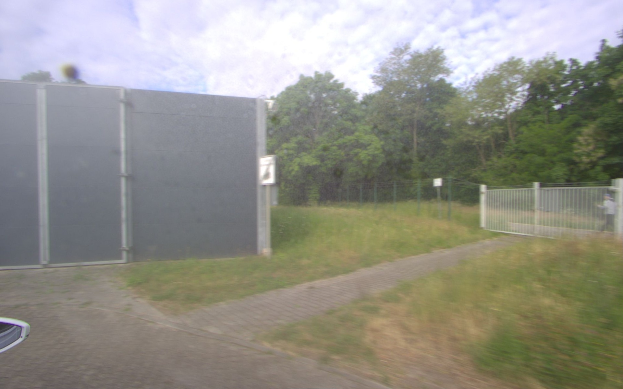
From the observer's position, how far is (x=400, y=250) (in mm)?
8438

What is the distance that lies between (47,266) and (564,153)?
27.5m

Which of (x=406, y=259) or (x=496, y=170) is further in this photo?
(x=496, y=170)

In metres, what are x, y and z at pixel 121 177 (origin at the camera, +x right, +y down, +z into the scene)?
(-4.11, -0.48, 6.88)

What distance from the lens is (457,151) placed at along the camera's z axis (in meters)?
33.2

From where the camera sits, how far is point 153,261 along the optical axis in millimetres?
6659

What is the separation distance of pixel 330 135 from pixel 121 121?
26007 mm

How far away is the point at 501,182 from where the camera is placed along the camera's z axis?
2464 cm

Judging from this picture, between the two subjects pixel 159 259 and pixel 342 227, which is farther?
pixel 342 227

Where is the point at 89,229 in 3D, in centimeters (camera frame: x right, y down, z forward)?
(-473, 59, 679)

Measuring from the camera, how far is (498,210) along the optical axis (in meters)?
13.4

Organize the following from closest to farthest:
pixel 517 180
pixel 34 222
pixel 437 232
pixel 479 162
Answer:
pixel 34 222 < pixel 437 232 < pixel 517 180 < pixel 479 162

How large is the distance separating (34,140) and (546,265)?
9956mm

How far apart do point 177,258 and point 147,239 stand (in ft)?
2.54

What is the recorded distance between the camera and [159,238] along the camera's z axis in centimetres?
723

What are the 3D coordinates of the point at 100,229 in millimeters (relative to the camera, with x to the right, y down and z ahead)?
(-4526, 604, 6826)

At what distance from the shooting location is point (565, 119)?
27273 millimetres

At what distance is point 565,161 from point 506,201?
14078 millimetres

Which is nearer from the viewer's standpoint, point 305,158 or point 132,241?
point 132,241

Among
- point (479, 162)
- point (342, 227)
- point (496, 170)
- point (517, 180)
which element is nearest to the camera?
point (342, 227)

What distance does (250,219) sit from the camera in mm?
7662

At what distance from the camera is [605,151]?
18.2 metres

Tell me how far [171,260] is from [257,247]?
196cm
